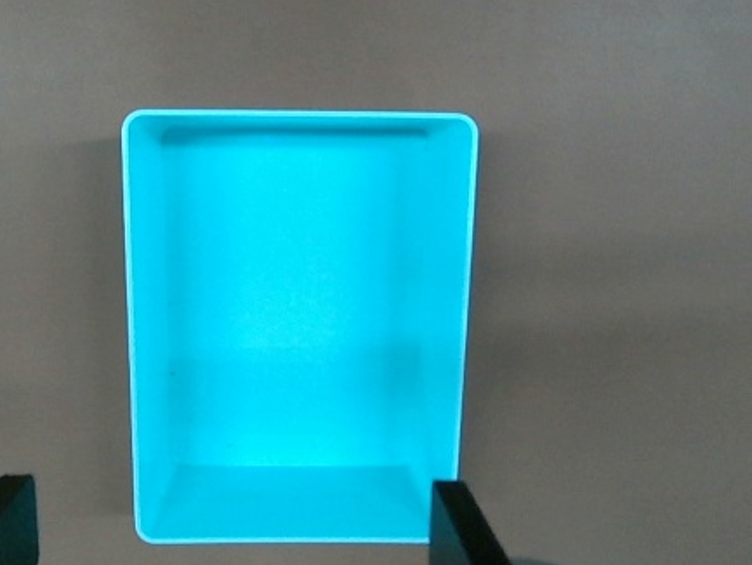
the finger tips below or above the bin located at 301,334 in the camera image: below
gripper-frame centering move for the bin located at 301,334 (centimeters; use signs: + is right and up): 3, -6
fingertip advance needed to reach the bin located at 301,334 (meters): 0.40
